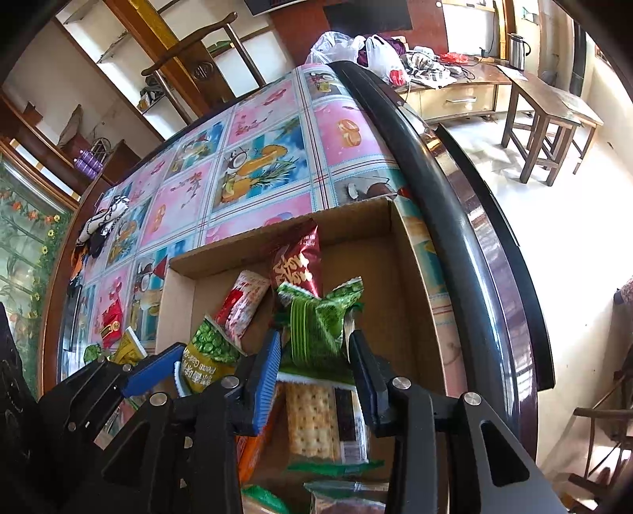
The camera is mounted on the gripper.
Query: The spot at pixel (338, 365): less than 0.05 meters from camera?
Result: no
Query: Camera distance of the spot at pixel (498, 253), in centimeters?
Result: The camera is 15.4 centimeters from the spot at pixel (498, 253).
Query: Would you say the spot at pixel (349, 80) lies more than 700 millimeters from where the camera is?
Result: no
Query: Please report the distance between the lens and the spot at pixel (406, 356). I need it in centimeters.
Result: Its depth is about 13.9 centimeters.
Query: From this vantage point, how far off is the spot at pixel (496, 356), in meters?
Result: Estimated at 0.119 meters.
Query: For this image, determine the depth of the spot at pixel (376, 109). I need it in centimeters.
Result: It's roughly 25.1 centimeters from the lens.
